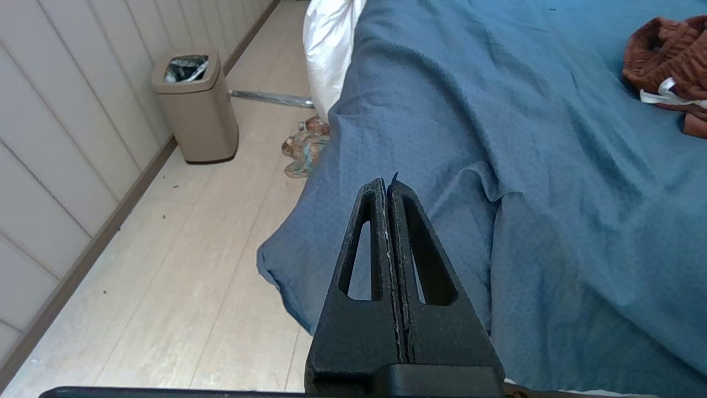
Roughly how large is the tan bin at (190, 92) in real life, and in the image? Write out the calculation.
True span ≈ 33.5 cm
Edge pixels: (180, 50), (209, 162)
Apparent span = √((209 − 180)² + (162 − 50)²) = 116 px
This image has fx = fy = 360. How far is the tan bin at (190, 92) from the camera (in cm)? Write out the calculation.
Distance from the camera = focal length × true span / apparent span = 360 × 33.5 / 116 = 104.0 cm
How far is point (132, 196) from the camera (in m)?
1.023
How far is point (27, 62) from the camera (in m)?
0.718
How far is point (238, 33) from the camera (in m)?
1.518
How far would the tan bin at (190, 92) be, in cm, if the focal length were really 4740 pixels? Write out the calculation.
Distance from the camera = focal length × true span / apparent span = 4740 × 33.5 / 116 = 1368.9 cm
